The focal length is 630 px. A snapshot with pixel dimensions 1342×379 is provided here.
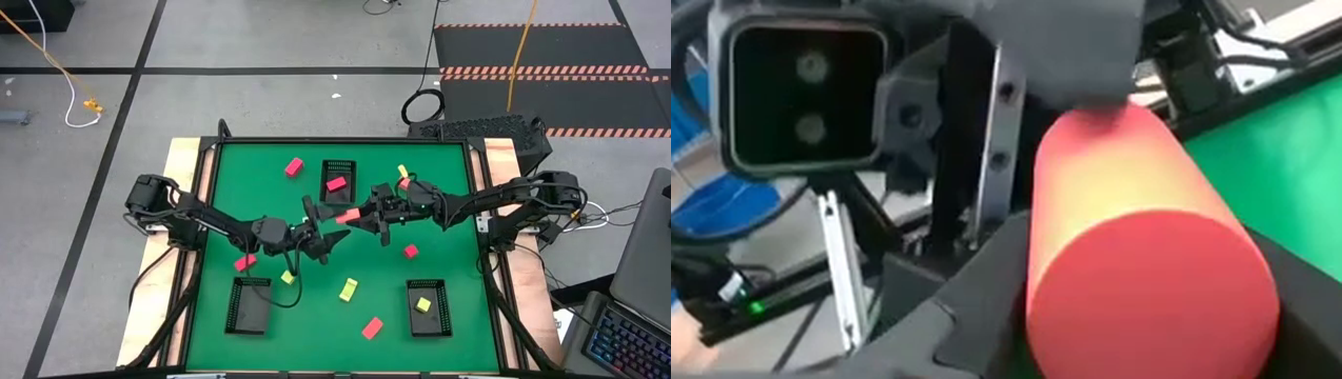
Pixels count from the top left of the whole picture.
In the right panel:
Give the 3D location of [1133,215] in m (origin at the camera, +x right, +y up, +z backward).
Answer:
(0.014, -0.003, -0.070)

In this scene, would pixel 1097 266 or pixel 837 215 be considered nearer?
pixel 1097 266

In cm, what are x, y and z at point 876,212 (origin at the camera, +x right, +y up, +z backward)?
(-12.7, -2.1, -64.9)

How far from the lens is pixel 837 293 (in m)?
0.609

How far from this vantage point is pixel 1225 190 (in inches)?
17.99

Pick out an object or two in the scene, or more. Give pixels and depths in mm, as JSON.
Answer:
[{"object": "block", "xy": [1146, 272], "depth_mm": 72}]

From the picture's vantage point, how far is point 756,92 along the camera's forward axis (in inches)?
6.92

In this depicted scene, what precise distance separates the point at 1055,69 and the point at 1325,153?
0.375m

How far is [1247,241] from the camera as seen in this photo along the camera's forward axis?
0.232ft

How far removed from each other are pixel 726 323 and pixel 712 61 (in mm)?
646

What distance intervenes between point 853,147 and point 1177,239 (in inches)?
5.29

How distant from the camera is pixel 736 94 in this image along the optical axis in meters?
0.174

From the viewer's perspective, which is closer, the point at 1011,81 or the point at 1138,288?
the point at 1138,288

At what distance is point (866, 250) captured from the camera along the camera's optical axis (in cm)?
65.3

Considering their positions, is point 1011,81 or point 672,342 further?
point 672,342

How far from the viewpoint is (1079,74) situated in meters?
0.118

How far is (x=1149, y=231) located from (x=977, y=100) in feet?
0.370

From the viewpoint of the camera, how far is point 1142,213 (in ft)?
0.230
